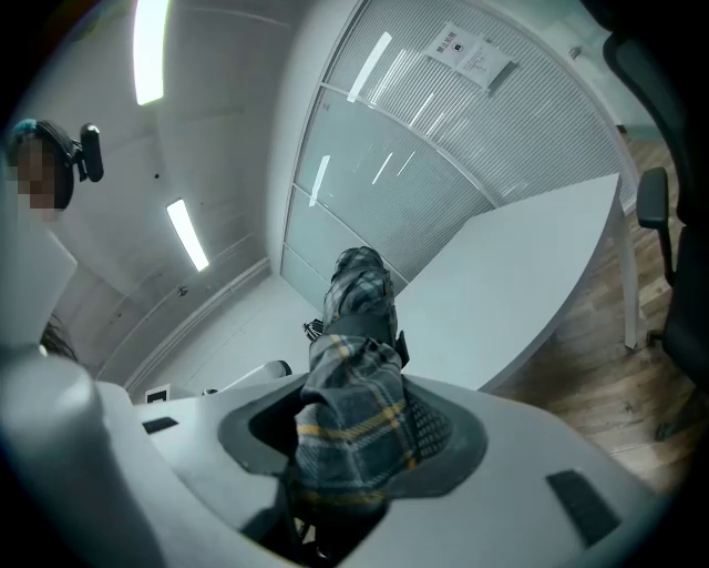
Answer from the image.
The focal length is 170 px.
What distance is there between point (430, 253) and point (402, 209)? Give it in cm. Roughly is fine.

~45cm

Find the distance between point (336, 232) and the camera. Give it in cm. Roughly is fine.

~180cm

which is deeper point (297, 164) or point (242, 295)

point (242, 295)

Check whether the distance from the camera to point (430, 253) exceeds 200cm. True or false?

false

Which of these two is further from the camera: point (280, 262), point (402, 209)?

point (280, 262)

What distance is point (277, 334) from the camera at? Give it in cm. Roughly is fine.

~279cm

